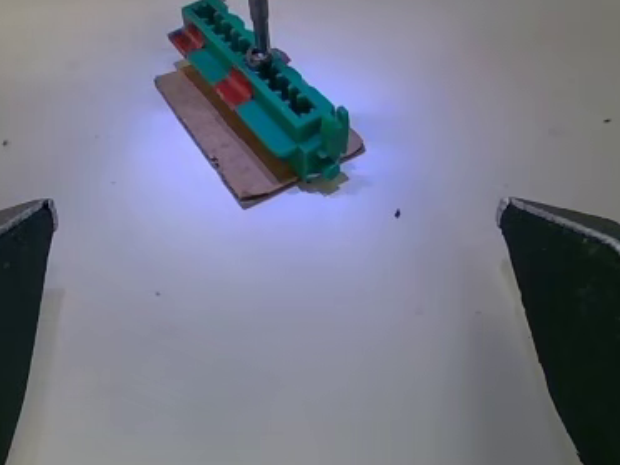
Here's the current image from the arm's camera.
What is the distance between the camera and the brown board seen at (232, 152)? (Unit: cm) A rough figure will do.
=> 13
